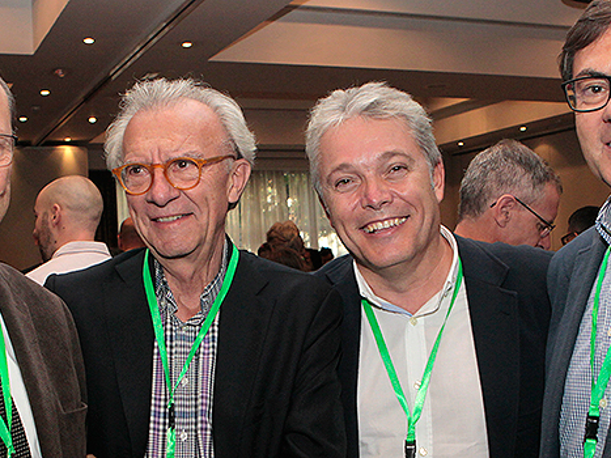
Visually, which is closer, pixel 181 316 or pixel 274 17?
pixel 181 316

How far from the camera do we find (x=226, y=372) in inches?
71.5

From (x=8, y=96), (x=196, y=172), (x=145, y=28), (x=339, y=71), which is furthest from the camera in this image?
(x=339, y=71)

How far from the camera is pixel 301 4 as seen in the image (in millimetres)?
6891

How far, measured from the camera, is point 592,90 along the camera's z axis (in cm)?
170

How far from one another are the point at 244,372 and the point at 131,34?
16.9 feet

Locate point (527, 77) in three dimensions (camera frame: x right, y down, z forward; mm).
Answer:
(2553, -1736, 8635)

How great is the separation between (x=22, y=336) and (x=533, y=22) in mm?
7428

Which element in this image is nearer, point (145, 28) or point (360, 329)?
point (360, 329)

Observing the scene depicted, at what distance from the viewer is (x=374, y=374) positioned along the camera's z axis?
205cm

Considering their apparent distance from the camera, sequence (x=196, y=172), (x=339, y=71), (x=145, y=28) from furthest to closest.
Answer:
(x=339, y=71), (x=145, y=28), (x=196, y=172)

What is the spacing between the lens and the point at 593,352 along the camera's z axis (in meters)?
1.71

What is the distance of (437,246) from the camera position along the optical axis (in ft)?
7.02

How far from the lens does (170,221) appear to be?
190 cm

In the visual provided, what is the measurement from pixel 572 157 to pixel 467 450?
34.9 feet

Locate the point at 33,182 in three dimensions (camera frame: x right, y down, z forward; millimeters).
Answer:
(-4359, -744, 11890)

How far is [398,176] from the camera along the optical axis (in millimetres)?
2025

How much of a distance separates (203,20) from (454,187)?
9249 millimetres

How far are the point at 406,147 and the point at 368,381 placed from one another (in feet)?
2.12

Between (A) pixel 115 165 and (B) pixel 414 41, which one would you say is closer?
(A) pixel 115 165

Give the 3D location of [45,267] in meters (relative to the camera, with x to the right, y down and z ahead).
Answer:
(-1.50, 0.22, 4.29)

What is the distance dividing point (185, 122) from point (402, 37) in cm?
647

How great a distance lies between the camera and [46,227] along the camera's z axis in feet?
15.6
